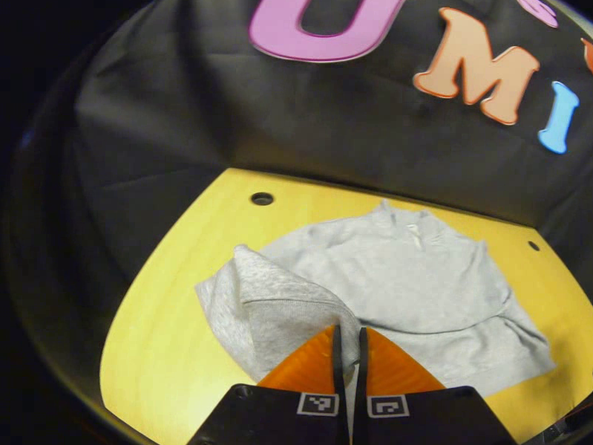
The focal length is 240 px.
1. Nearer to camera: pixel <473, 316>, or pixel <338, 315>?
Pixel <338, 315>
2. Does the camera see pixel <196, 331> from a shorter distance than pixel <522, 162>? Reply YES or NO.
YES
3. For pixel <476, 102> and pixel <525, 226>, which is farther from the camera?
Pixel <525, 226>
4. What's the z-distance of pixel <421, 333> from the camera? Measure in centimetres.
25.0 cm
